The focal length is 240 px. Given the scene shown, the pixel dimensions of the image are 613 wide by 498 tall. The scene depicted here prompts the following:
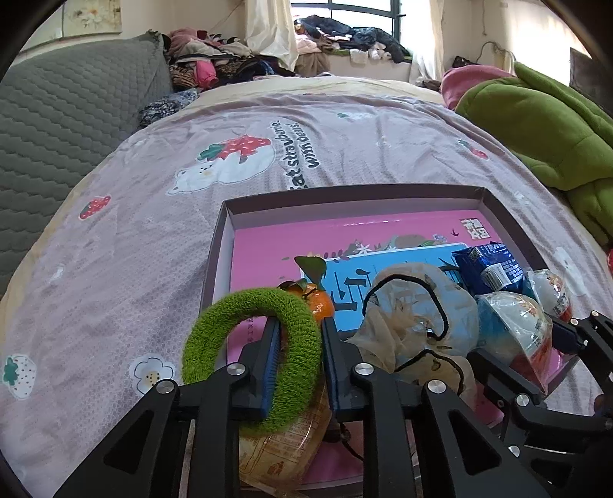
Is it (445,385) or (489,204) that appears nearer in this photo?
(445,385)

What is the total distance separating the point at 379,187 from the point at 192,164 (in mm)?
273

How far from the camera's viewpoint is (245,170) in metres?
0.29

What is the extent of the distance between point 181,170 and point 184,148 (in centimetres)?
9.4

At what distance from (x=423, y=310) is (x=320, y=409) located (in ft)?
0.21

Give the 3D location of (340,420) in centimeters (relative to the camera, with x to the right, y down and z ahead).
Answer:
(1.2, 5.2, 6.5)

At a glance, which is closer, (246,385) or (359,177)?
(246,385)

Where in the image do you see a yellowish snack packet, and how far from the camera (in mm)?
(284, 441), 81 mm

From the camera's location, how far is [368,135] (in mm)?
352

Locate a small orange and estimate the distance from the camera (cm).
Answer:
(318,303), 13.8 cm

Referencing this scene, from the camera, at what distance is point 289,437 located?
82mm

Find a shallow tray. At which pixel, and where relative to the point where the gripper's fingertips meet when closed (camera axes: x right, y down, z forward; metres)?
(220,245), offset (-0.066, -0.049, 0.053)

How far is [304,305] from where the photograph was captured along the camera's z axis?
0.12m

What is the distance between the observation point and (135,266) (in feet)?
0.63

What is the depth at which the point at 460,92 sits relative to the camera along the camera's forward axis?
44.2 centimetres

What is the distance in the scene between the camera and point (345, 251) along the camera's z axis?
197 millimetres

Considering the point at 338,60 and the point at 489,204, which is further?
the point at 338,60

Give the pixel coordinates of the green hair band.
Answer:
[253,330]

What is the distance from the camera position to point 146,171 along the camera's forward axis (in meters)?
0.32

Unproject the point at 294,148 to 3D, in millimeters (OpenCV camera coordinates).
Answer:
(-13, -171, 324)

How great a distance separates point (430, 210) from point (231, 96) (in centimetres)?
95.1
